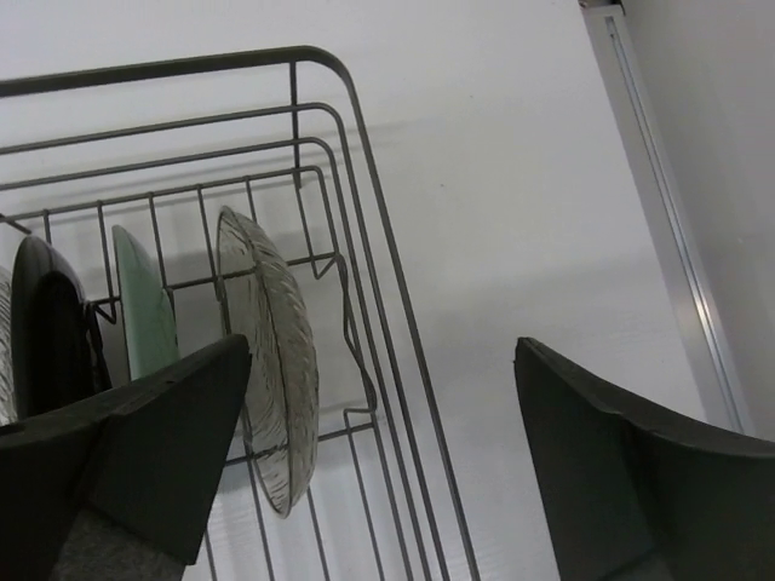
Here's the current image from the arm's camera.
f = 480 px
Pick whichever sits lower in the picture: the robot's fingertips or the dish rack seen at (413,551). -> The dish rack seen at (413,551)
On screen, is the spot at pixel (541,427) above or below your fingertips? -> Below
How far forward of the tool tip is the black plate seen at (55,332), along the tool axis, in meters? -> 0.020 m
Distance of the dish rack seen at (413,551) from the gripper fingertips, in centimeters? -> 20.8 cm
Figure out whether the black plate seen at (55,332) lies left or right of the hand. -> Left
